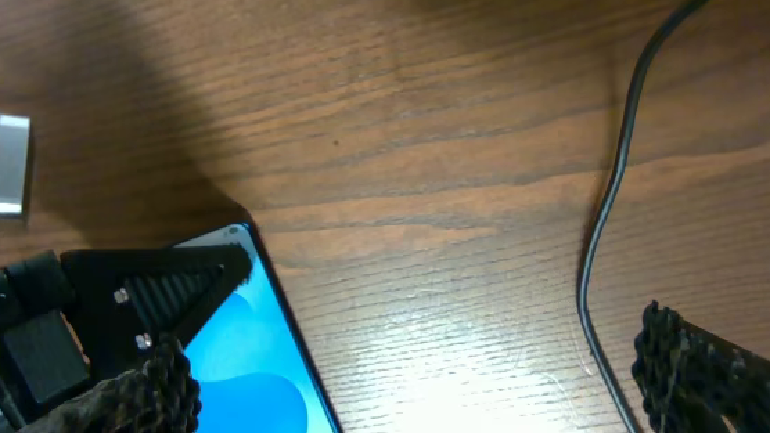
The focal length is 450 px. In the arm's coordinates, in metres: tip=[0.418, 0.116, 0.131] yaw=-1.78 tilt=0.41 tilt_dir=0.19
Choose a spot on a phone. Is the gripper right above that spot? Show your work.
Phone: pixel (266, 414)
Where the gripper would land: (445, 262)
Gap right in the picture ≈ -0.098 m
Gap up in the picture ≈ -0.088 m
Picture right, in the arm's axes = (cos(yaw), sin(yaw)) = (cos(-1.78), sin(-1.78)) = (-0.208, -0.978)
Picture up, in the arm's axes = (-sin(yaw), cos(yaw)) = (0.978, -0.208)
Move = gap right × picture right + gap up × picture up = -0.098 × (-0.208, -0.978) + (-0.088) × (0.978, -0.208) = (-0.066, 0.114) m
Target = tip + move = (0.418, 0.116) + (-0.066, 0.114) = (0.352, 0.230) m
Distance to move = √((-0.066)² + 0.114²) = 0.132 m
Lined up (within 0.02 m)? 0.132 ≥ 0.02, so no
